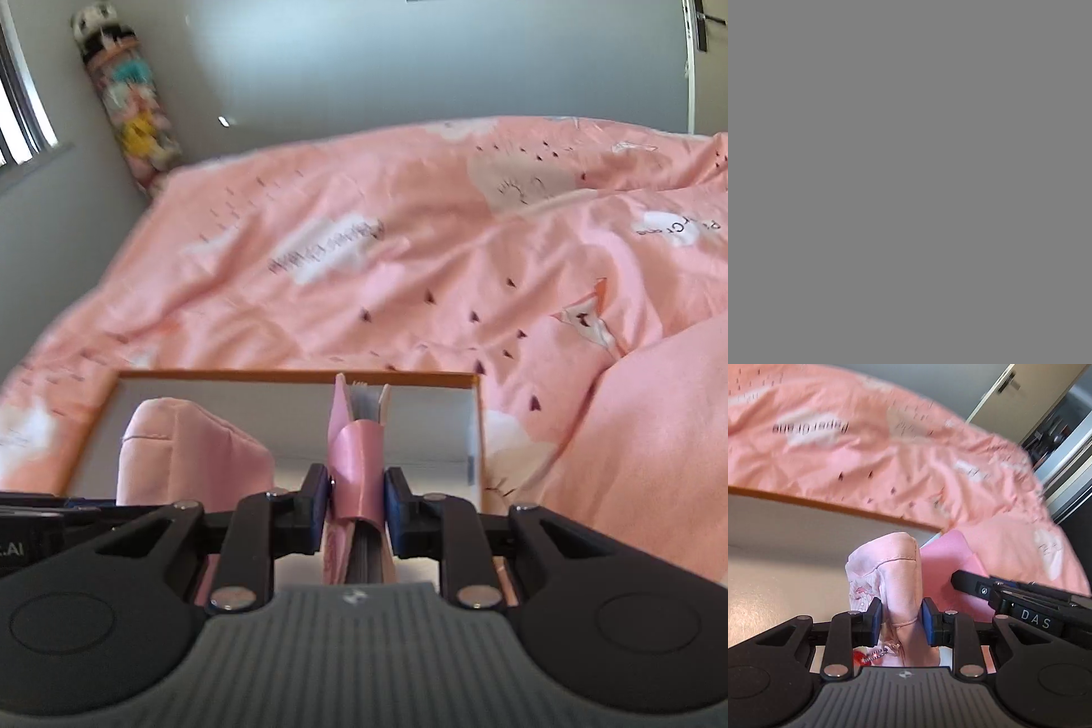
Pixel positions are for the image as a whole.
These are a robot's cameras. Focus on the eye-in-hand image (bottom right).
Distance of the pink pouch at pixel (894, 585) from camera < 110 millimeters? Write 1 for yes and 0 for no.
0
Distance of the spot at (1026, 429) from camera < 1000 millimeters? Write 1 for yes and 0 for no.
0
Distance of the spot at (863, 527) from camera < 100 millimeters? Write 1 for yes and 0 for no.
0
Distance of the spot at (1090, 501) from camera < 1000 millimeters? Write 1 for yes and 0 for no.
0
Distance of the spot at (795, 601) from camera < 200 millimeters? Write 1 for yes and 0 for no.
0
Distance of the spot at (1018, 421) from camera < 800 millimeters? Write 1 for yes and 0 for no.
0
